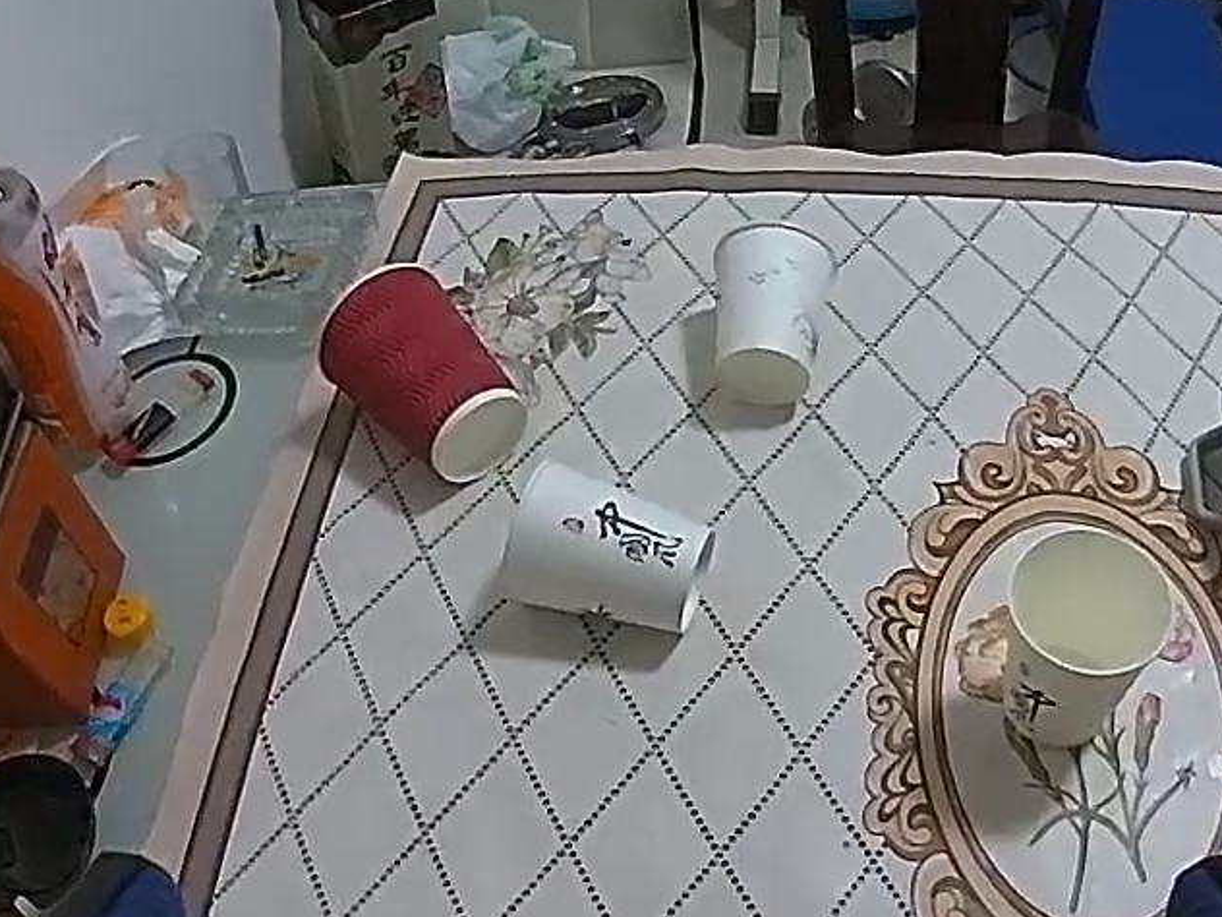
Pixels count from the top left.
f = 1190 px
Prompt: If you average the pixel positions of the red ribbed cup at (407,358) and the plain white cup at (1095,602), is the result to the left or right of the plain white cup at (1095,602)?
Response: left

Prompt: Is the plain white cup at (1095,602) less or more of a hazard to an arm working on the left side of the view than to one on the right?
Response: less

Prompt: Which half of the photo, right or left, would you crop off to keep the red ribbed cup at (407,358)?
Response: right

